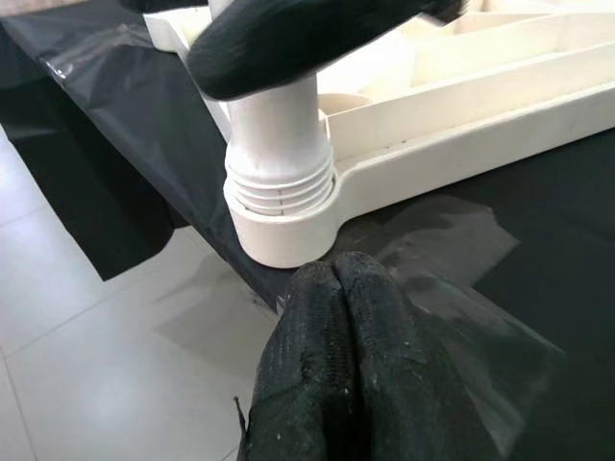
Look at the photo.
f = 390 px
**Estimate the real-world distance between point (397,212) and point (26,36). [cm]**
About 48.8 centimeters, straight-line.

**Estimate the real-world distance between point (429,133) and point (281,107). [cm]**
About 9.2 centimeters, straight-line.

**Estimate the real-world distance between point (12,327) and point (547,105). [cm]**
About 107.2 centimeters, straight-line.

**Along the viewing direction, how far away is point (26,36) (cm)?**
Close to 42.9 centimeters.

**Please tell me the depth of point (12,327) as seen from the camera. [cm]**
Approximately 85.9 centimeters.

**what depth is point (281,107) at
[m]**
It's roughly 0.127 meters from the lens.

